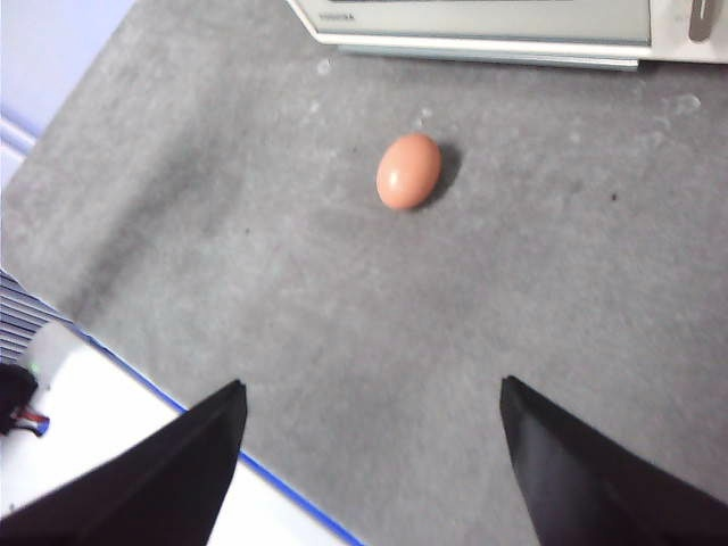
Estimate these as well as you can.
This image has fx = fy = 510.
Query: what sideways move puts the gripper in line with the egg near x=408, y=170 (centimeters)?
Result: 2.5 centimeters to the right
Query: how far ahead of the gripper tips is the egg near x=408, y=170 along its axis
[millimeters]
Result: 258 millimeters
